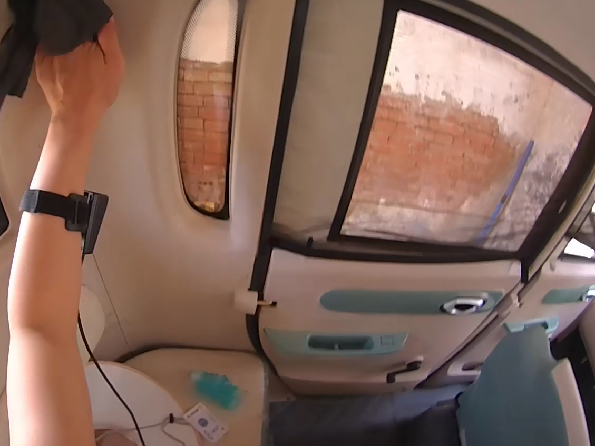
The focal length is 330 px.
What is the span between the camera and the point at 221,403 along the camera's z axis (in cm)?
61.4

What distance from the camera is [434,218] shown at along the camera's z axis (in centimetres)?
173.7

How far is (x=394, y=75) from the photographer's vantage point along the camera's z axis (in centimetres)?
127.1

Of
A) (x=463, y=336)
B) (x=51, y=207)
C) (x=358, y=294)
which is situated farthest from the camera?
(x=463, y=336)

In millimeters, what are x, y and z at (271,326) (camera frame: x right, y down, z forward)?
(-49, 213, 650)

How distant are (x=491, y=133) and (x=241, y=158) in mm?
1578

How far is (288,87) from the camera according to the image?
353 mm

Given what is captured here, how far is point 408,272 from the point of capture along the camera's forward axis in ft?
1.96

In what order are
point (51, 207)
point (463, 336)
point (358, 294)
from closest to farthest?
1. point (51, 207)
2. point (358, 294)
3. point (463, 336)

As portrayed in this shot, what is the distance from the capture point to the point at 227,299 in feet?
1.97

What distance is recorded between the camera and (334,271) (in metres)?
0.57

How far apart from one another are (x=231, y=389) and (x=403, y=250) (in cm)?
45.6

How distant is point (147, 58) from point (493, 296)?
2.658 feet

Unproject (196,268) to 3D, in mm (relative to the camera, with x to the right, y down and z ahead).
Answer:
(-171, 79, 534)

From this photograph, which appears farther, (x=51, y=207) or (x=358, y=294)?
(x=358, y=294)

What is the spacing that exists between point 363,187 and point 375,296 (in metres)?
1.09

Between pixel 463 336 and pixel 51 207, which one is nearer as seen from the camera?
pixel 51 207

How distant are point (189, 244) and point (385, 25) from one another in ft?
1.40

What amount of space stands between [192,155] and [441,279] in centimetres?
119.1

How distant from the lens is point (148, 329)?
0.62 m

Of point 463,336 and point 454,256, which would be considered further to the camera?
point 463,336

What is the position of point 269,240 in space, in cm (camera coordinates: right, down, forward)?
(-4.6, 2.8, 53.0)

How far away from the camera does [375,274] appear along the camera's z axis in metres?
0.59
